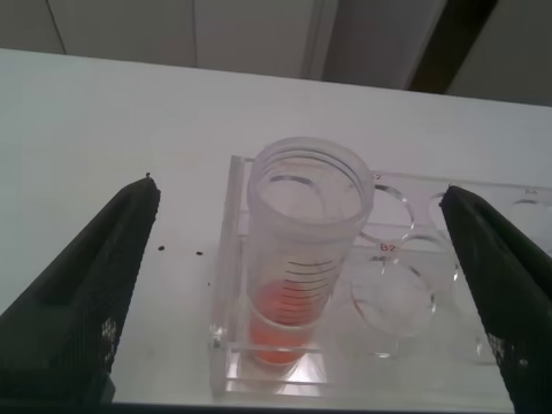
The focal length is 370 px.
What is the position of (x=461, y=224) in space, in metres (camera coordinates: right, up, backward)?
(0.054, -0.005, -0.110)

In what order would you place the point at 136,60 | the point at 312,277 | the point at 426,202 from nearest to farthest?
the point at 312,277, the point at 426,202, the point at 136,60

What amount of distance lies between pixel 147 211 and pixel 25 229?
0.126 metres

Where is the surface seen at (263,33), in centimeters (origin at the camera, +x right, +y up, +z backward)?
(-2.7, 38.2, -82.5)

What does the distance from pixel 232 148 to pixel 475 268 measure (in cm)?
17.9

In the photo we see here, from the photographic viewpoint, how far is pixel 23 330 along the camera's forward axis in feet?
0.223

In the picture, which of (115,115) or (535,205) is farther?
(115,115)

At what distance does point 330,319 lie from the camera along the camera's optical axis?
184 millimetres

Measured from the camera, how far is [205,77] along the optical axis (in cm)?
29.3

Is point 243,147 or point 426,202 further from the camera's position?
point 243,147

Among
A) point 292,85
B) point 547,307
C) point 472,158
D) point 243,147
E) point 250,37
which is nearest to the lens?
point 547,307

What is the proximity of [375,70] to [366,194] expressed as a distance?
97.0cm

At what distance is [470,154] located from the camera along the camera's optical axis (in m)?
0.279

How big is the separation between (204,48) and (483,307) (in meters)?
1.060

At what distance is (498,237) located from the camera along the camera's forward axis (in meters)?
0.097

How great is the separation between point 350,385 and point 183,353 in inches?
3.06

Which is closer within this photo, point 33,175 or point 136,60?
point 33,175

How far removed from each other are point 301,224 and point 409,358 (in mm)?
124

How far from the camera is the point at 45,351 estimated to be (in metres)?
0.065

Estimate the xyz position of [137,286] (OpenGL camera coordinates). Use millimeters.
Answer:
(-70, -40, -185)

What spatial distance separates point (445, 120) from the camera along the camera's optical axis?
299mm

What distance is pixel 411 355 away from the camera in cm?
17.9

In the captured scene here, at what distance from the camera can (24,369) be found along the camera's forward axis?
6.2 centimetres
